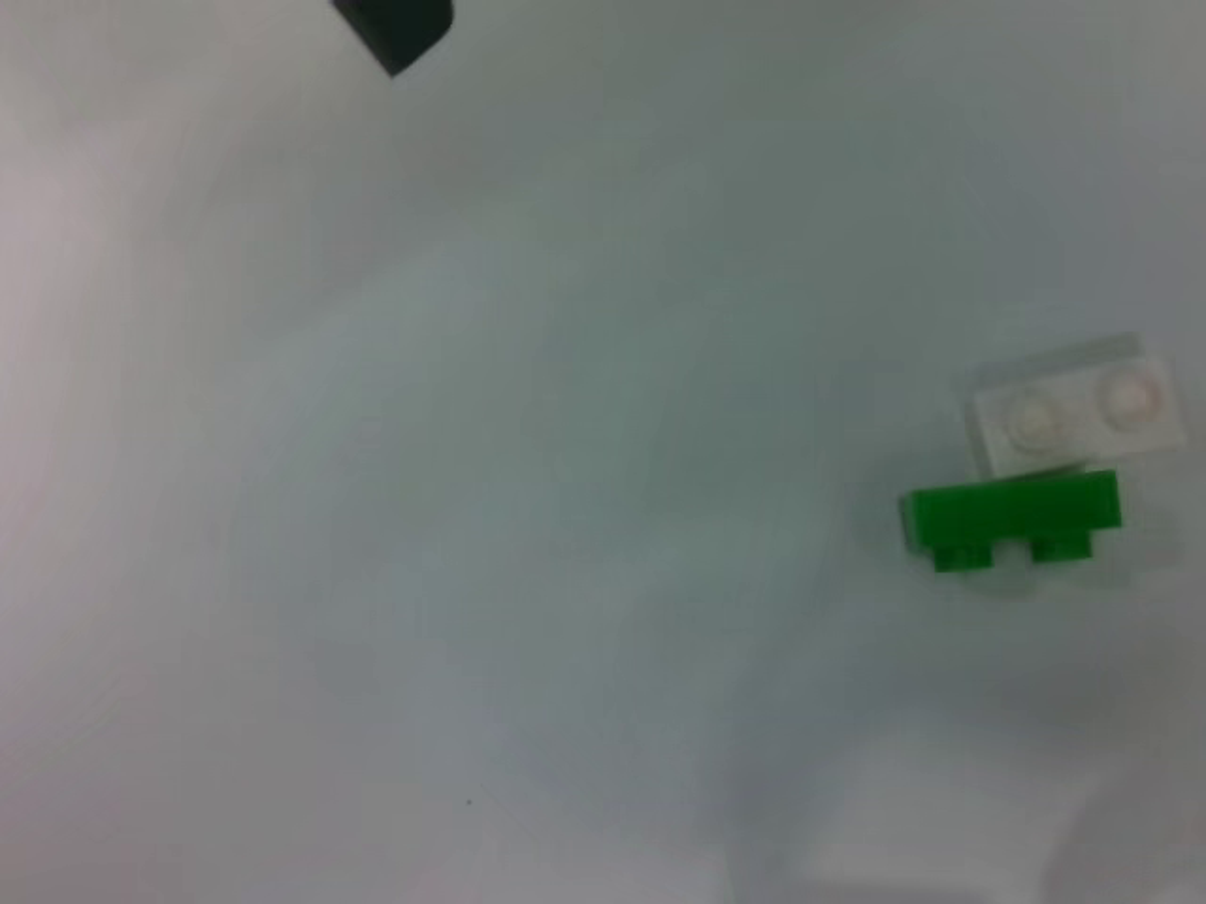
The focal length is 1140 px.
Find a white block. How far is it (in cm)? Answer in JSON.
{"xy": [1086, 413], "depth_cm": 19.3}
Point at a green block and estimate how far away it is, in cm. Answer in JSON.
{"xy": [1048, 513], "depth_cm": 18.4}
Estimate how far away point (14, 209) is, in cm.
22.6
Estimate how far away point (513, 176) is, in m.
0.22
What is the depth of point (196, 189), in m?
0.22
